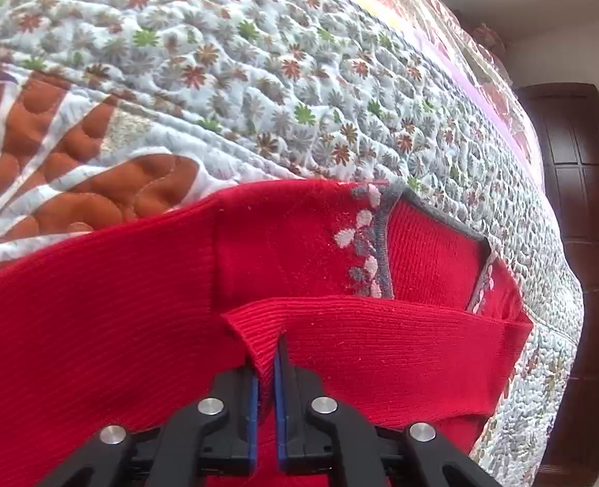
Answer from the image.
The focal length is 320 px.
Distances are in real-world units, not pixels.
As the crow flies, the point at (252, 233) to the point at (241, 128) is 6 centimetres.
From the viewpoint of this photo, the point at (227, 249) is 15 centimetres away.
The point at (263, 28) and the point at (271, 181) sit about 10 centimetres from each other.
The distance between the lens and the point at (241, 128) is 16 centimetres.
The point at (282, 280) sits 17 centimetres from the camera.
